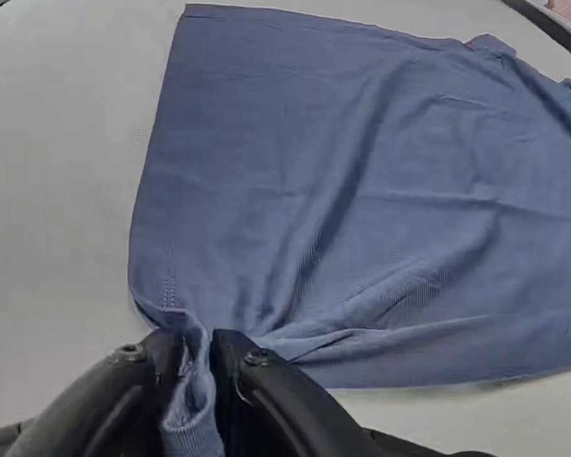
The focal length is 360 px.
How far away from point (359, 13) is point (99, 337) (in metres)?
0.562

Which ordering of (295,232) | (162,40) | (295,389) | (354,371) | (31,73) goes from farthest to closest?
1. (162,40)
2. (31,73)
3. (295,232)
4. (354,371)
5. (295,389)

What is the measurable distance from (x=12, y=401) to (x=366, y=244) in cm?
20.6

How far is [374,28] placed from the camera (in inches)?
17.91

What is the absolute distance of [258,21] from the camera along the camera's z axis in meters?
0.395

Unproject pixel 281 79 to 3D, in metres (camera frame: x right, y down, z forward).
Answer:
(0.000, -0.135, 0.310)

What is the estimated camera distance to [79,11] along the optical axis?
36.6 cm

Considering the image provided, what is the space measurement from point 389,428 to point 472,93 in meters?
0.371

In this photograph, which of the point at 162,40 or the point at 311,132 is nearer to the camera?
the point at 311,132

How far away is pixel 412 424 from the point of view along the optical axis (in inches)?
6.32

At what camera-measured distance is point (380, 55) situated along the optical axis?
1.262 ft

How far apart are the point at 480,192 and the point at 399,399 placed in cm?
17.8

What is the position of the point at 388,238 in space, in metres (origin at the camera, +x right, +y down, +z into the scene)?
(0.064, 0.007, 0.222)

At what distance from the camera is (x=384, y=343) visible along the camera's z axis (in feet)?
0.573

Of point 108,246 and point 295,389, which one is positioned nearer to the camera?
point 295,389

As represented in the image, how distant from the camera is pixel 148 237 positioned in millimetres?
189

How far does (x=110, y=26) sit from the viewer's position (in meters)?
0.344

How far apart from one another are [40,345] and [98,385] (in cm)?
10.3

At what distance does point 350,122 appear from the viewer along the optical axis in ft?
0.934

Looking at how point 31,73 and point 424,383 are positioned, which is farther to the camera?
point 31,73

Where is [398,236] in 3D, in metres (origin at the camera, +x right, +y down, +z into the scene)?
(0.072, 0.006, 0.224)

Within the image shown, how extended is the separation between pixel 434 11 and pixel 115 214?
0.751 m

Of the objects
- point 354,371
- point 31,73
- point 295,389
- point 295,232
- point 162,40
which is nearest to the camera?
point 295,389
